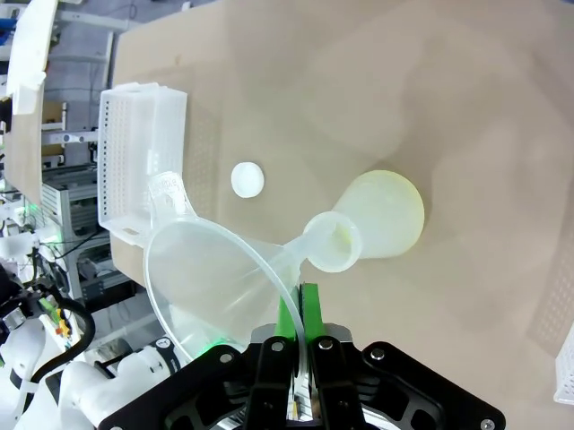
How far from the camera would you say the spot at <210, 292> is?
[a] 1105 mm
[b] 325 mm
[c] 600 mm
[d] 177 mm
d

I want to know how far the spot at <208, 26> is from the spot at <301, 294>.
[a] 1120 mm
[b] 757 mm
[c] 346 mm
[d] 512 mm
d

Work out how far the spot at <231, 94> is from the camera's viewpoint.
[a] 1950 mm
[b] 472 mm
[c] 959 mm
b

farther from camera: the spot at <88, 192> or the spot at <208, 26>?
[a] the spot at <208, 26>
[b] the spot at <88, 192>
b

Which has the lower depth value, the spot at <307, 155> or the spot at <33, 245>?
[a] the spot at <307, 155>
[b] the spot at <33, 245>
a

Quick one: depth of the spot at <301, 294>?
[a] 142 mm
[b] 270 mm
a

how far between the spot at <231, 94> and the spot at <33, 245>
[a] 1415 mm
[b] 445 mm
[c] 794 mm
a

